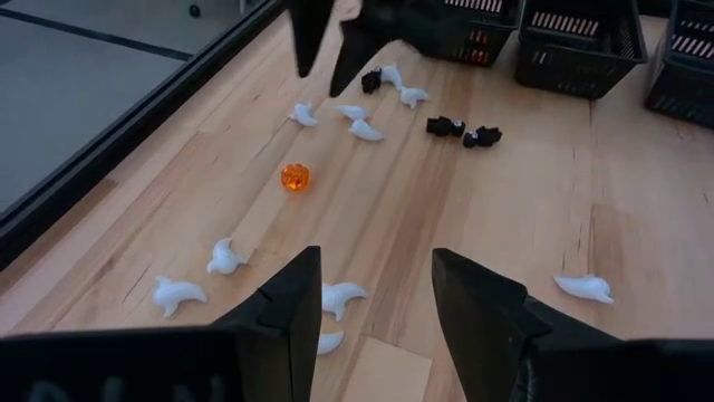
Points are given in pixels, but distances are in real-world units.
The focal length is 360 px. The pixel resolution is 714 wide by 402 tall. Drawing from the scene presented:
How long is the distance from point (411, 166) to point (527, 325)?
252 millimetres

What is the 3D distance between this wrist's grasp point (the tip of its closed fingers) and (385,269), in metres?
0.144

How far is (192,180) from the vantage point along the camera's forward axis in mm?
301

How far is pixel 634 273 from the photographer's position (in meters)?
0.251

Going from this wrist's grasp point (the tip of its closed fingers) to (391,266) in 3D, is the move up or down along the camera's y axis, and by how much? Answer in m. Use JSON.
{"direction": "down", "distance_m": 0.024}

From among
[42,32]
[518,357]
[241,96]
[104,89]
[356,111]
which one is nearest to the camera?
[518,357]

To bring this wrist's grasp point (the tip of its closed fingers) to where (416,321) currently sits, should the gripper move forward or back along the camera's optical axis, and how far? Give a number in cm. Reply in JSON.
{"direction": "forward", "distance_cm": 12.0}

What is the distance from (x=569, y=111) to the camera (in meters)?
0.359

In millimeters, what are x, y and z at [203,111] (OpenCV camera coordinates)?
(-155, -92, 357)

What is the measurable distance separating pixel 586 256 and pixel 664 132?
185 millimetres

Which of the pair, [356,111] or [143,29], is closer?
[356,111]

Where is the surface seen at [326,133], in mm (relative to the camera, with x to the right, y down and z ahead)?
(-31, -66, 336)

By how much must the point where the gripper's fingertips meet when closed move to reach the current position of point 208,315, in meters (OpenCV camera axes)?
(-0.107, 0.052, 0.121)

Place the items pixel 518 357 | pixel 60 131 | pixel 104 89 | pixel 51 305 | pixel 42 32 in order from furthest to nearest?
1. pixel 42 32
2. pixel 104 89
3. pixel 60 131
4. pixel 51 305
5. pixel 518 357

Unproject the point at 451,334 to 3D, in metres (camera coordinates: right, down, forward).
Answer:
(0.024, 0.033, 0.092)

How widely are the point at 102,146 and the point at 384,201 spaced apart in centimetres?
24.0

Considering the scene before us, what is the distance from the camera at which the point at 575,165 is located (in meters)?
0.313

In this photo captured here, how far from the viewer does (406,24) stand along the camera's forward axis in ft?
0.711

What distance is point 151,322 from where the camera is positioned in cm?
22.7

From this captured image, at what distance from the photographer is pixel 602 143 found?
13.01 inches

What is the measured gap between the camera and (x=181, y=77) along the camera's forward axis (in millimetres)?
362

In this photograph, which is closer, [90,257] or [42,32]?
[90,257]

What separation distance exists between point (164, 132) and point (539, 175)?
340mm

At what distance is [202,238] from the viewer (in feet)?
0.872

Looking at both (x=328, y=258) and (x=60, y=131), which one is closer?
(x=328, y=258)

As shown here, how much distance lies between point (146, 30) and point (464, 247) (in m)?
2.585

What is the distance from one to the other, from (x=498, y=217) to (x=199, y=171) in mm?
248
